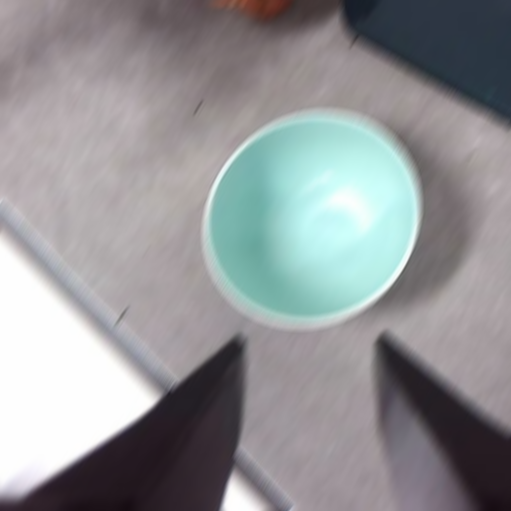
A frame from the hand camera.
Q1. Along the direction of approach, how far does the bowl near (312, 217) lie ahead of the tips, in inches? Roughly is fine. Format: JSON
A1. {"estimate_in": 8}

